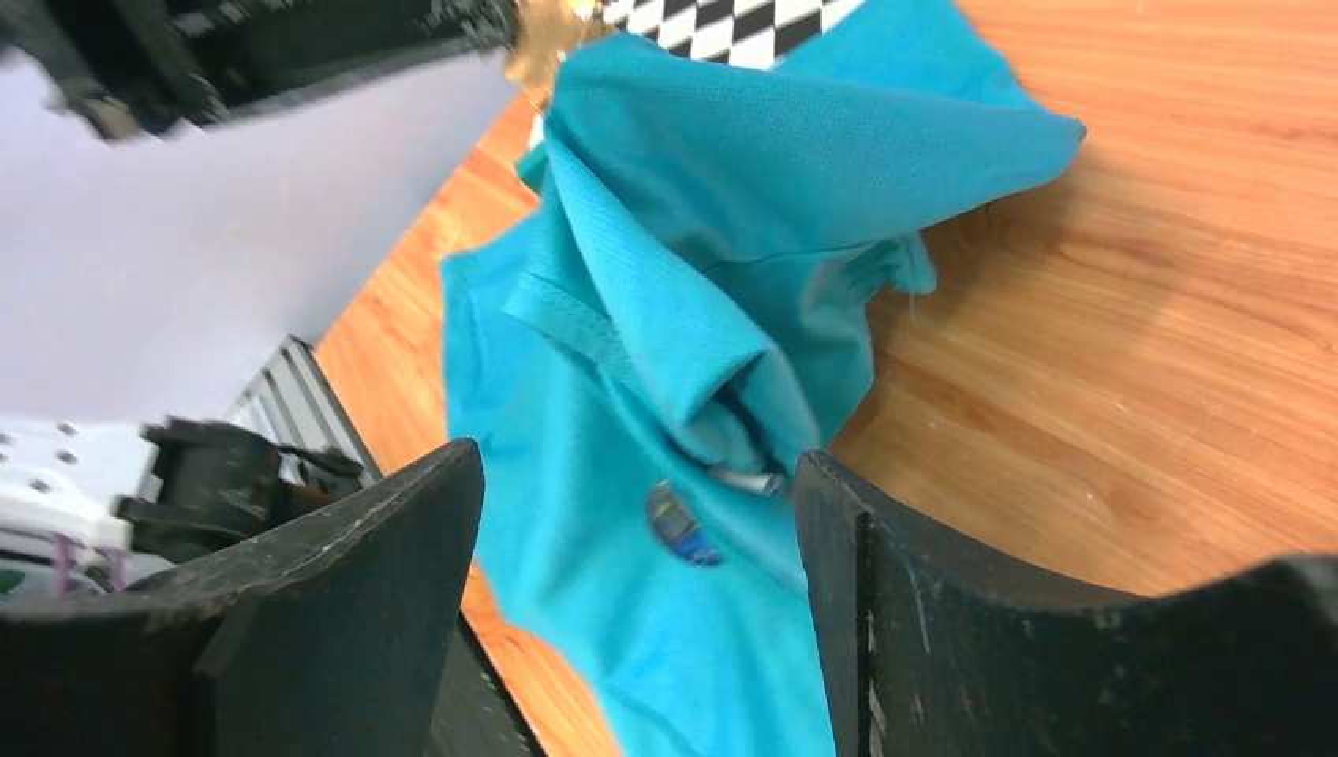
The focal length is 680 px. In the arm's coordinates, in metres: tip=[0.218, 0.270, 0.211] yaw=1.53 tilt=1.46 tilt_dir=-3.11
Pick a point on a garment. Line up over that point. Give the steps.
Garment: at (661, 355)
Where the gripper would land: (888, 621)
Error right in the image ≈ 0.005 m (measured parallel to the ground, though from here the point appears left of the landing spot)
Error up in the image ≈ 0.027 m
Image right, in the arm's axes = (cos(yaw), sin(yaw)) = (cos(1.53), sin(1.53)) = (0.041, 0.999)
Image up, in the arm's axes = (-sin(yaw), cos(yaw)) = (-0.999, 0.041)
Move = error right × image right + error up × image up = 0.005 × (0.041, 0.999) + 0.027 × (-0.999, 0.041) = (-0.027, 0.006) m
New position = tip + move = (0.218, 0.270) + (-0.027, 0.006) = (0.191, 0.276) m
Distance to move = √((-0.027)² + 0.006²) = 0.028 m
Lined up already (within 0.02 m)? 0.028 ≥ 0.02, so no
